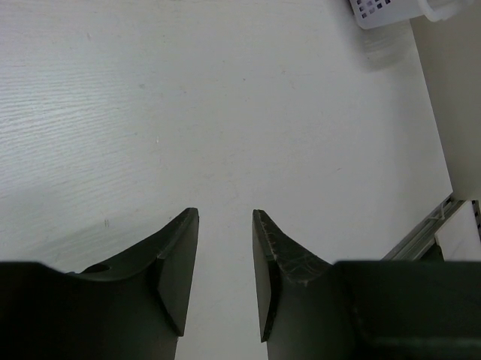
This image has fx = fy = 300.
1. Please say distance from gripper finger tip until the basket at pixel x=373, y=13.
44.0 cm.
